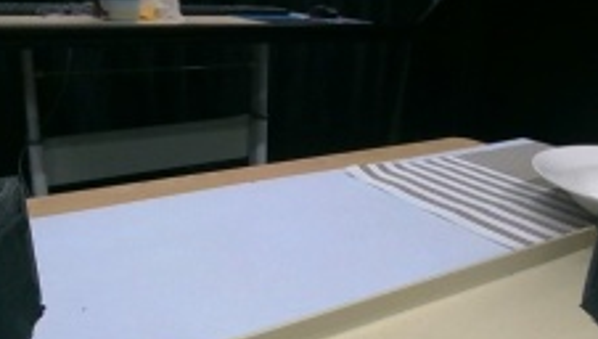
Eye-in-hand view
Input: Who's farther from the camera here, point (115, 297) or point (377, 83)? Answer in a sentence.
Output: That would be point (377, 83).
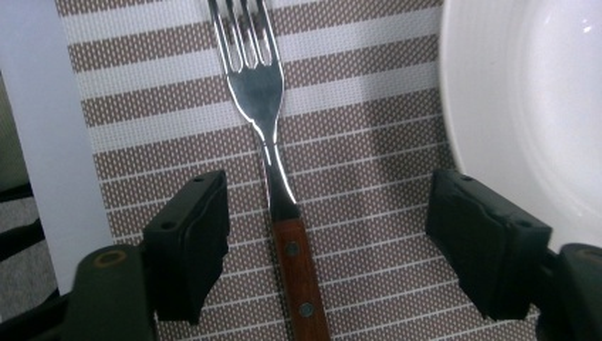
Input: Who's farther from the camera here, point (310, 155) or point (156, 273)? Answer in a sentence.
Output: That would be point (310, 155).
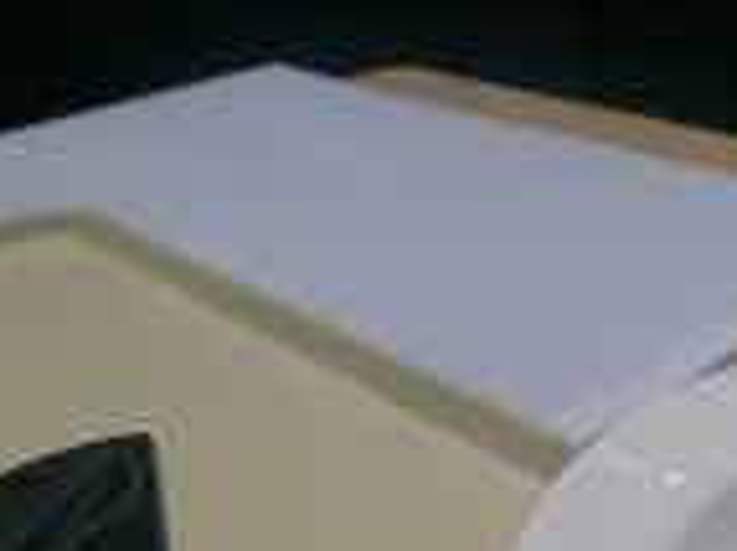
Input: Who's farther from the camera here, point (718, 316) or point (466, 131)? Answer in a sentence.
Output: That would be point (466, 131).
